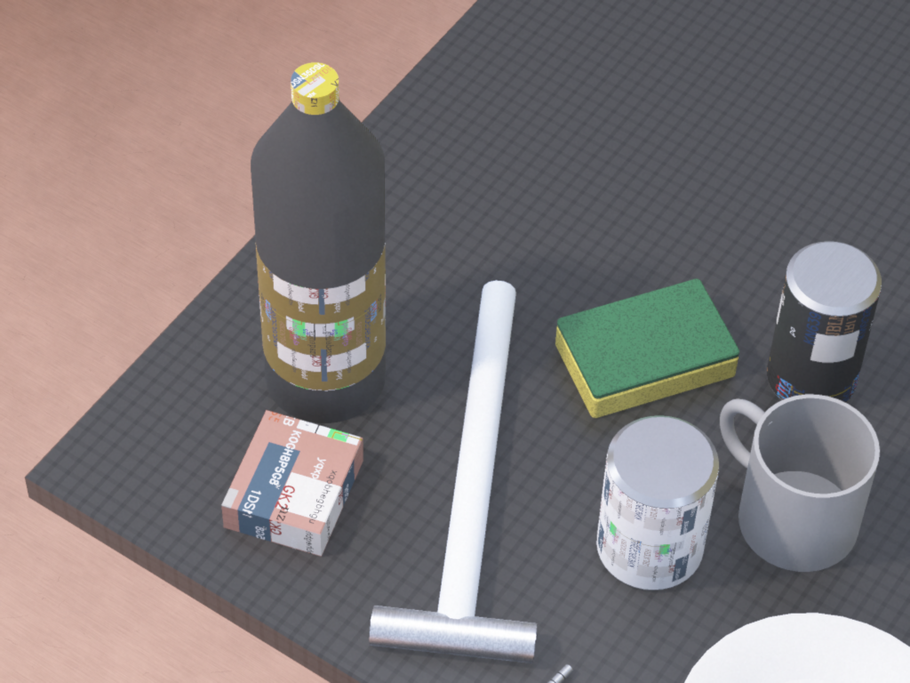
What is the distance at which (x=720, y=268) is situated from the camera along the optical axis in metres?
1.866

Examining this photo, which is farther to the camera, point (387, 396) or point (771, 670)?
point (387, 396)

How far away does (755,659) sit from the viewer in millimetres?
1647

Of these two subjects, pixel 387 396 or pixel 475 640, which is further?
pixel 387 396

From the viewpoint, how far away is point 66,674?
2.460 meters

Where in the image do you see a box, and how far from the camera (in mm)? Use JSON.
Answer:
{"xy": [292, 483], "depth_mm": 1704}

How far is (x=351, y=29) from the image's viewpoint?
3.008 meters

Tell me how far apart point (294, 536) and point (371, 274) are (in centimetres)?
19.0

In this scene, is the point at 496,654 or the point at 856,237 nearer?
the point at 496,654

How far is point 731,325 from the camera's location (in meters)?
1.832

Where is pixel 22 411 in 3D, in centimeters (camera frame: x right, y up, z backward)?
(-46.5, -7.5, -265.4)

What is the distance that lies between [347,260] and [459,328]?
0.699 feet

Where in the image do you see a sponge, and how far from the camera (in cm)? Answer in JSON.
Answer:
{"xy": [646, 348], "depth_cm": 178.0}

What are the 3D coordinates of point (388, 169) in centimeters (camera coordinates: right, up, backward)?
(-5.2, 13.4, -191.9)

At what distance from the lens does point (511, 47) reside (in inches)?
78.77

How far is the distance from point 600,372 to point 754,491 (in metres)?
0.159

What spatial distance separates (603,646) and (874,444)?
0.746 ft

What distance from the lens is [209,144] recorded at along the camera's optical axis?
289.0cm

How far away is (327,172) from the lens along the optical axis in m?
1.575
